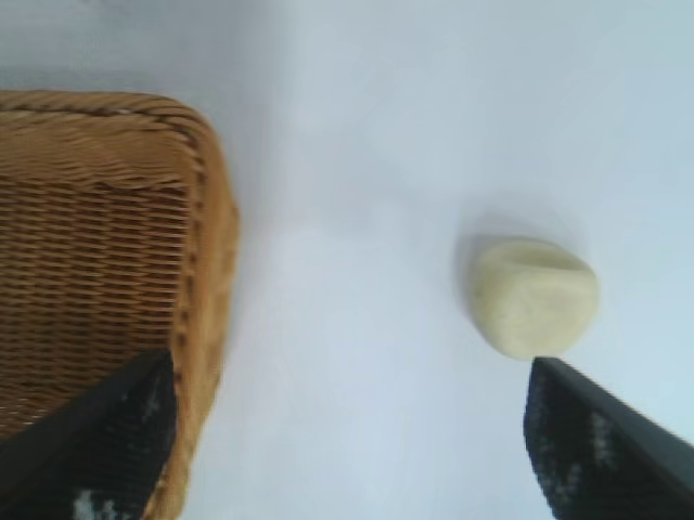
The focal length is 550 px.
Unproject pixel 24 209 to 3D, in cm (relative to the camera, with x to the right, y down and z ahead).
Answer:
(-16.9, -2.0, 29.1)

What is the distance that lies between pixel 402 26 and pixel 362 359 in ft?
0.566

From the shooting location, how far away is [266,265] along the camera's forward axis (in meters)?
0.298

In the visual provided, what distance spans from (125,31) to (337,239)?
0.522 feet

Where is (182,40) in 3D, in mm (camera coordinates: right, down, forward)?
(-89, -110, 296)

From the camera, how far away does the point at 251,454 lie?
30.5cm

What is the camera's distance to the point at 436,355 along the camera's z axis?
0.289m

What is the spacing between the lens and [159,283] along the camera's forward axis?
290mm

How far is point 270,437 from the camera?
11.92 inches

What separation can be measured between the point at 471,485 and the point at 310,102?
0.710ft

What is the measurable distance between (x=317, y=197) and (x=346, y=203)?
0.62 inches

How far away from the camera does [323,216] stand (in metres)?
0.292

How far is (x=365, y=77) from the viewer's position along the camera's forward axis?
28.6 cm

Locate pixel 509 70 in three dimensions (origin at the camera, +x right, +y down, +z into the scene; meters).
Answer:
(0.079, -0.088, 0.278)

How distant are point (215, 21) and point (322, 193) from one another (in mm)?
107

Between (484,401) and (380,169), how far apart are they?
0.430 ft

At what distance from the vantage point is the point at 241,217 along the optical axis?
0.298m

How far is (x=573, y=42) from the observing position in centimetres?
27.3
